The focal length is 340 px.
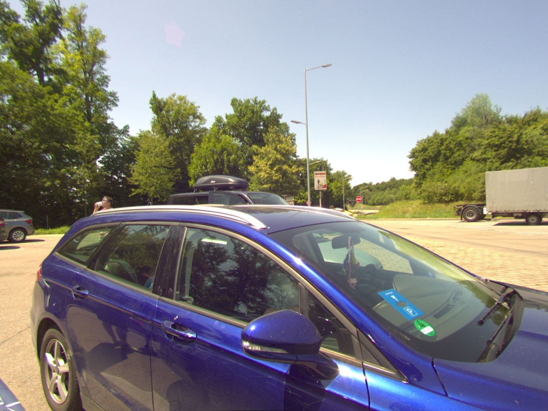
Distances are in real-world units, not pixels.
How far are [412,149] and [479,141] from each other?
35.3ft

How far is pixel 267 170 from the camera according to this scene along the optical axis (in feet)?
78.0

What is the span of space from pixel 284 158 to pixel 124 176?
21.1 metres

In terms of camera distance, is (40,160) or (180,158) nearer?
(40,160)

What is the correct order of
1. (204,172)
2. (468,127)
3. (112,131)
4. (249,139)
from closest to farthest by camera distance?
(204,172), (112,131), (468,127), (249,139)

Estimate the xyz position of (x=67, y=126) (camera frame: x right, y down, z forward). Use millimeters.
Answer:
(-18875, -7000, 30315)

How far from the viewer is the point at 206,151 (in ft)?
116

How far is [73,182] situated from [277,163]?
58.4 feet

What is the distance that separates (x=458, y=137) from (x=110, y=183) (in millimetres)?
48113

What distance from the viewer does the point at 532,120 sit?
138 feet

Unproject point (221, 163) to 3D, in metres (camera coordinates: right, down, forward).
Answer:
(-5.43, -4.11, 34.51)

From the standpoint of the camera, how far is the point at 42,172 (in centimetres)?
2412

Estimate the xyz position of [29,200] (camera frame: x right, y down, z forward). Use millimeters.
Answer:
(-20002, -430, 26888)

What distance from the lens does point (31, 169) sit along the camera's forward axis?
26.0 m

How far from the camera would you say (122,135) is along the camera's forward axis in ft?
137

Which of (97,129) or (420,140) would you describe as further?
(420,140)

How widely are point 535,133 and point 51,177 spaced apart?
45.6 m

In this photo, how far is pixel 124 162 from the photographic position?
122 ft

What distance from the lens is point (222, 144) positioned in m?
36.2

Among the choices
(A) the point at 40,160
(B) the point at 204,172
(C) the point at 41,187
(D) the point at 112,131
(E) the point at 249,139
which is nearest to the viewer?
(C) the point at 41,187

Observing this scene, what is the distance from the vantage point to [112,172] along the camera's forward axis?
37033 millimetres

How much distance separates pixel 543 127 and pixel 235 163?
34870 millimetres

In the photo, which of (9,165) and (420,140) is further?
(420,140)
